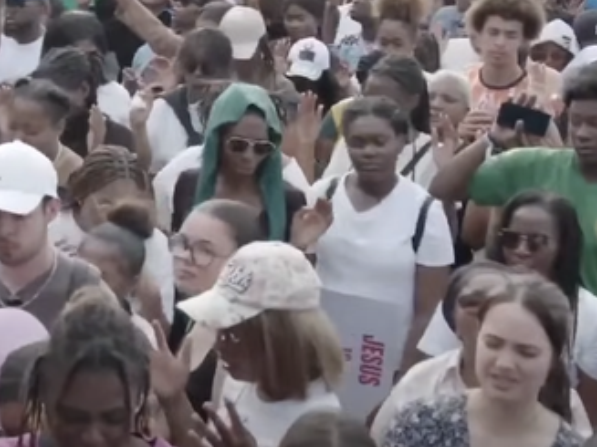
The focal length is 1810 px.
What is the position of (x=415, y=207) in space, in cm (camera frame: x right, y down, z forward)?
(36, -5, 567)

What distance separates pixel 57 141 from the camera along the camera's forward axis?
620cm

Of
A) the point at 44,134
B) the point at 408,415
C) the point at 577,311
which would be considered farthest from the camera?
the point at 44,134

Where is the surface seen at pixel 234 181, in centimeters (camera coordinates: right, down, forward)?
(-21, -14, 587)

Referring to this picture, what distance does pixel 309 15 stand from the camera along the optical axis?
938 cm

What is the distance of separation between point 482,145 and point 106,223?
5.18 feet

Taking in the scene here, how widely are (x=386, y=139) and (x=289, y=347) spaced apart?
1528 mm

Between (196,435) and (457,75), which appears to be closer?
(196,435)

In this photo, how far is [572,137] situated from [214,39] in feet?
6.07

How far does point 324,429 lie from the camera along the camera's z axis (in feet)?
12.0

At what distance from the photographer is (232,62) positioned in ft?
24.6

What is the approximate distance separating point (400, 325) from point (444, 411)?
5.07 feet

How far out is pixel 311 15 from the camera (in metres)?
9.39

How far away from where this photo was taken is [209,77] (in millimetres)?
7238

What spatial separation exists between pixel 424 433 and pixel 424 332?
140cm

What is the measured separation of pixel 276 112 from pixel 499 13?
1.82m

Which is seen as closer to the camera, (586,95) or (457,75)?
(586,95)

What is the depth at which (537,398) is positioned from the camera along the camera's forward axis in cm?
417

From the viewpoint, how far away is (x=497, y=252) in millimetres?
5229

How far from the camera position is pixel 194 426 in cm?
425

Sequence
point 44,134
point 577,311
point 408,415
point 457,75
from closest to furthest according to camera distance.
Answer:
1. point 408,415
2. point 577,311
3. point 44,134
4. point 457,75

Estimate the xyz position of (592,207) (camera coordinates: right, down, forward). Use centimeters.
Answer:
(92, -5, 580)

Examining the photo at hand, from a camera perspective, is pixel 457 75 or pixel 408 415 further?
pixel 457 75
